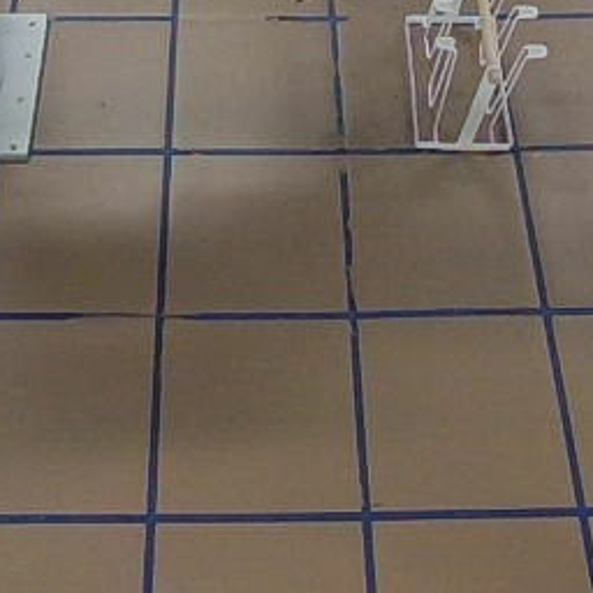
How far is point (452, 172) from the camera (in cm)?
115.7
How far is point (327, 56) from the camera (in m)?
1.260
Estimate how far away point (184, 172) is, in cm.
116.6
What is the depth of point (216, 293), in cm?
108.2
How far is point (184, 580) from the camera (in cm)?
91.4
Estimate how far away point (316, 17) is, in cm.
130.1
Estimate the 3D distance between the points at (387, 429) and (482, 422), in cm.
11.2
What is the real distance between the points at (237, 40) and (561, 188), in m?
0.509
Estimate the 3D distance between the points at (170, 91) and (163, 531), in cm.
59.8
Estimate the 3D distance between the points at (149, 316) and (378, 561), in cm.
38.8
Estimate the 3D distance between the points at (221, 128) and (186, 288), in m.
0.246
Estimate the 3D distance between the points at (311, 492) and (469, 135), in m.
0.516
